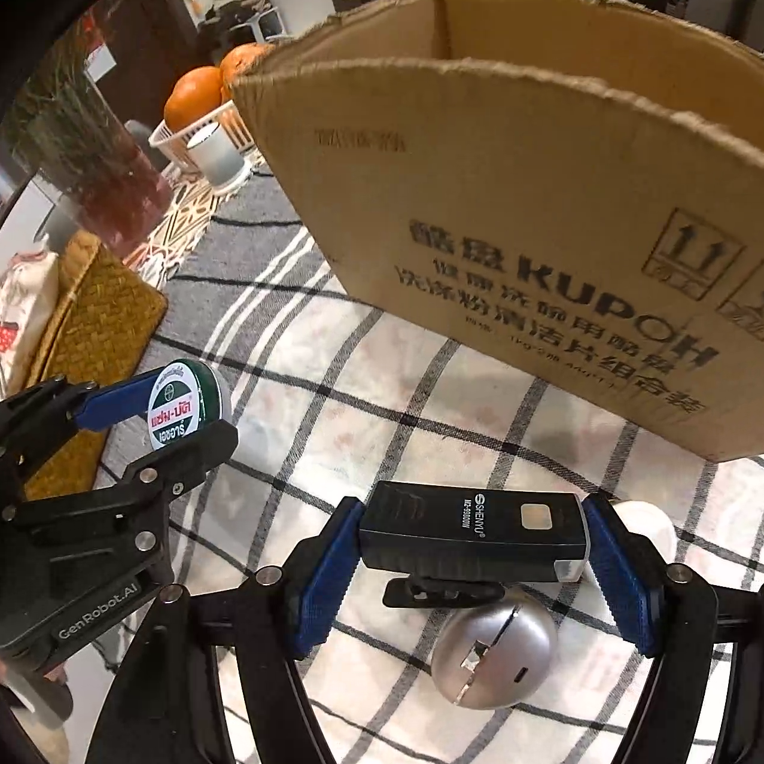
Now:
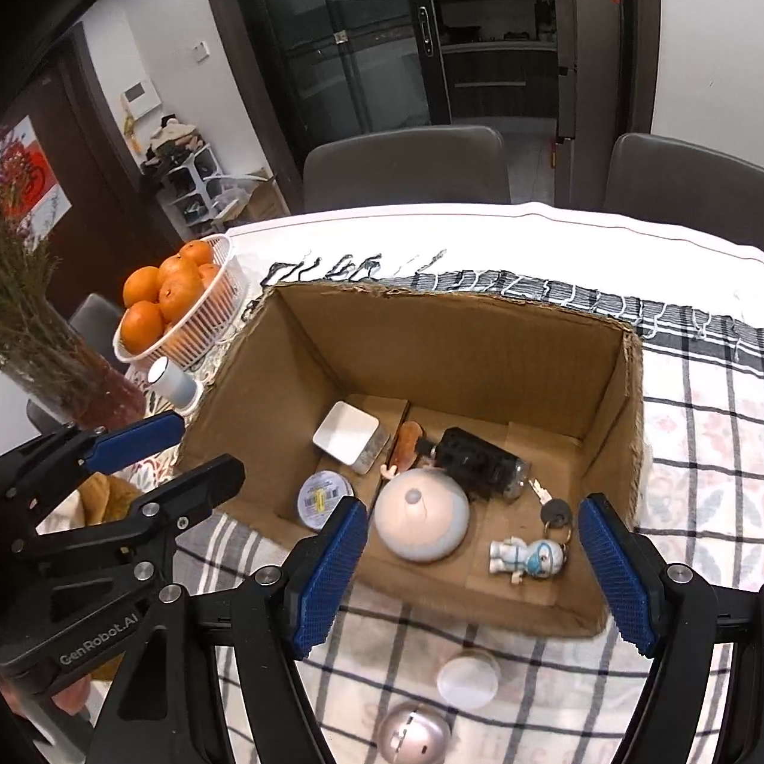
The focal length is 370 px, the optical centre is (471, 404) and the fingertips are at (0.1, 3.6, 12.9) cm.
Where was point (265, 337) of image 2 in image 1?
[407, 23]
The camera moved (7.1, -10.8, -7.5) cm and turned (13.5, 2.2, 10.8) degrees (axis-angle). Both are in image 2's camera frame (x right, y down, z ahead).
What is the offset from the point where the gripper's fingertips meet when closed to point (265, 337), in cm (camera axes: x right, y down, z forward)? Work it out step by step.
Match in image 1: (407, 23)
Lens distortion: too large to triangulate
Estimated depth ≈ 21.9 cm
Right of the camera ≈ -13.9 cm
Down from the camera ≈ -4.5 cm
From the fingertips = (right, down, depth) - fingertips = (-13.9, -4.5, 21.9) - (0.1, 3.6, 12.9) = (-14.0, -8.1, 9.0) cm
Would the fingertips close on that exact spot? no
